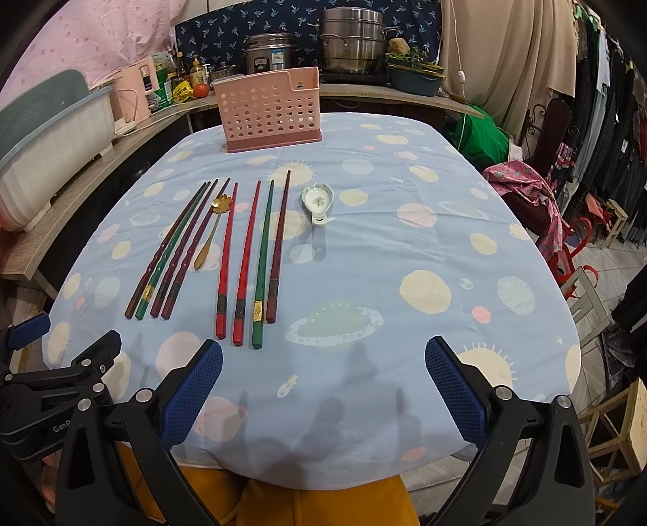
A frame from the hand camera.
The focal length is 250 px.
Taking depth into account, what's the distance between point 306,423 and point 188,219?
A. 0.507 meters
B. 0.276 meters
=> B. 0.276 meters
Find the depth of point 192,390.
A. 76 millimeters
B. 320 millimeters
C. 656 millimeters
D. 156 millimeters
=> A. 76 millimeters
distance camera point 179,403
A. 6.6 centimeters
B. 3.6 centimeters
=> A. 6.6 centimeters
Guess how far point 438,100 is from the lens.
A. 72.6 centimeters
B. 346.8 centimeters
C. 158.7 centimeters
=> A. 72.6 centimeters
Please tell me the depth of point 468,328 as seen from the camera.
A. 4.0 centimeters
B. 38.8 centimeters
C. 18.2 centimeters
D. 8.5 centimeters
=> C. 18.2 centimeters
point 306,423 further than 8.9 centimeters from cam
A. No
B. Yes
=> B. Yes
